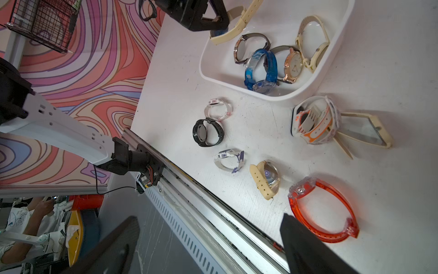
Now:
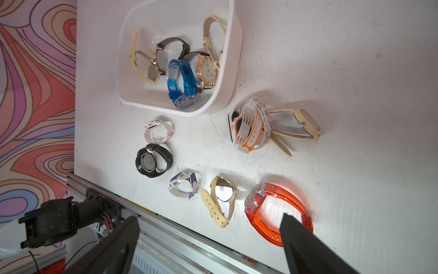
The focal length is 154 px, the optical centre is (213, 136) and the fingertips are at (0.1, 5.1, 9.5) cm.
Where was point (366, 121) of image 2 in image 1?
out of view
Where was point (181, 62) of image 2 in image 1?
[268, 52]
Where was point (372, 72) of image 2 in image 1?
out of view
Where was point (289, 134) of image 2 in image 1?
[356, 138]
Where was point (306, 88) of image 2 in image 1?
[388, 100]
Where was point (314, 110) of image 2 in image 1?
[390, 123]
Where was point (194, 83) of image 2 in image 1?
[276, 74]
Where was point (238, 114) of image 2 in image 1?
[304, 109]
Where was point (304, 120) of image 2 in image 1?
[380, 125]
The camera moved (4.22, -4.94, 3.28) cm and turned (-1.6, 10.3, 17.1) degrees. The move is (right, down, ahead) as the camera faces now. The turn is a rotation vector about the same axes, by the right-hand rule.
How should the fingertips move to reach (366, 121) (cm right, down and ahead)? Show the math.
Same point in image 1: out of view, so can't triangulate
Estimated depth: about 16.4 cm
Right of the camera = (x - centre x) * depth / focal length = (366 - 213) * 16.4 / 154 = 16.3 cm
Down from the camera = (y - centre y) * depth / focal length = (121 - 136) * 16.4 / 154 = -1.6 cm
Offset = (right, down, depth) - fingertips = (16.3, -1.6, 16.4) - (0.1, 5.1, 9.5) = (16.2, -6.7, 6.9) cm
Would the fingertips close on that exact spot? no
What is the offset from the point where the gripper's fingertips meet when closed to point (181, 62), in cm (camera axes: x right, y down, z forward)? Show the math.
Same point in image 1: (268, 52)
Lens distortion: small, but non-square pixels can throw off triangulation
Estimated depth: about 26.1 cm
Right of the camera: about -5.5 cm
Down from the camera: about -11.8 cm
Offset = (right, down, depth) - fingertips = (-5.5, -11.8, 26.1) - (0.1, 5.1, 9.5) = (-5.6, -16.9, 16.6) cm
Would the fingertips close on that exact spot? no
